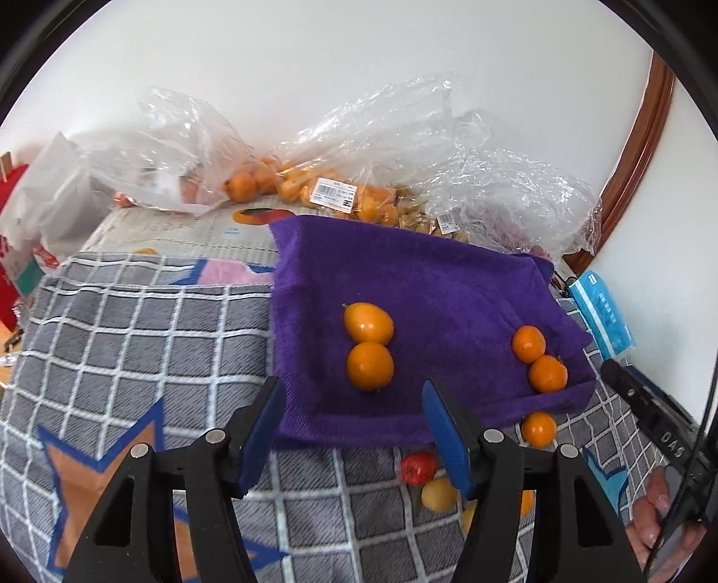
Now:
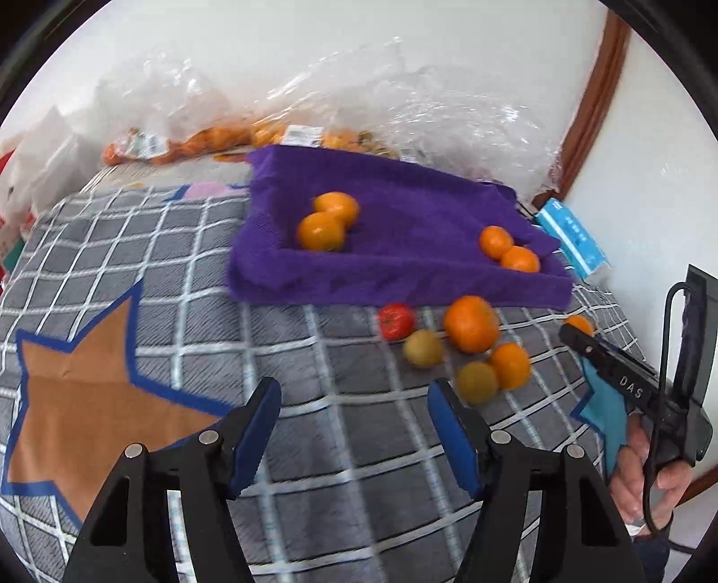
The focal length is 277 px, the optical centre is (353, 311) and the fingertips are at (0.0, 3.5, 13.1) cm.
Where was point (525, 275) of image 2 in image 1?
[552, 396]
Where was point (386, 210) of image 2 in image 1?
[421, 307]
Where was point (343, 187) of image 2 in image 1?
[377, 279]
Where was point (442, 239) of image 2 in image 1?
[475, 345]
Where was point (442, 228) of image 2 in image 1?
[477, 328]
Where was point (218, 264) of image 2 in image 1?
[243, 399]
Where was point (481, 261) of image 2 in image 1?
[511, 380]
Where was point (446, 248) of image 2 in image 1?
[479, 363]
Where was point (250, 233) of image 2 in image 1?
[279, 394]
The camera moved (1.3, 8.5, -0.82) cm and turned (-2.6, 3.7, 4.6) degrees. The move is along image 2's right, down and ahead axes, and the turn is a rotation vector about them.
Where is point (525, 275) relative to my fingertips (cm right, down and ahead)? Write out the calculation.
In image 1: (552, 396)
Lens distortion: too large to triangulate
Depth ~ 21.1 cm
Right of the camera ~ 15.4 cm
Down from the camera ~ -3.3 cm
From the fingertips = (right, down, depth) - fingertips = (15.4, -3.3, 21.1) - (0.0, 3.5, 13.1) = (15.4, -6.8, 8.0) cm
Between the fingers? no
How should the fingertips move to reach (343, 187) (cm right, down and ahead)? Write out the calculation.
In image 1: (377, 279)
Lens distortion: too large to triangulate
Depth ~ 27.9 cm
Right of the camera ~ -1.2 cm
Down from the camera ~ -13.5 cm
From the fingertips = (right, down, depth) - fingertips = (-1.2, -13.5, 27.9) - (0.0, 3.5, 13.1) = (-1.2, -17.0, 14.8) cm
Between the fingers? no
